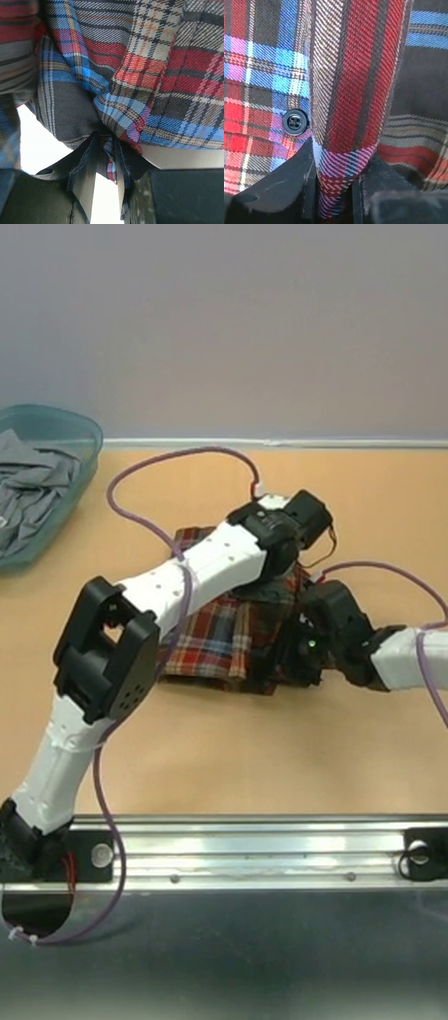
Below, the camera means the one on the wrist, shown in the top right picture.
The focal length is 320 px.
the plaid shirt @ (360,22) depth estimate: 2.8 inches
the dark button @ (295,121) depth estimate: 6.7 inches
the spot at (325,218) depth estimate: 3.6 inches
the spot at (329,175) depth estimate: 3.4 inches
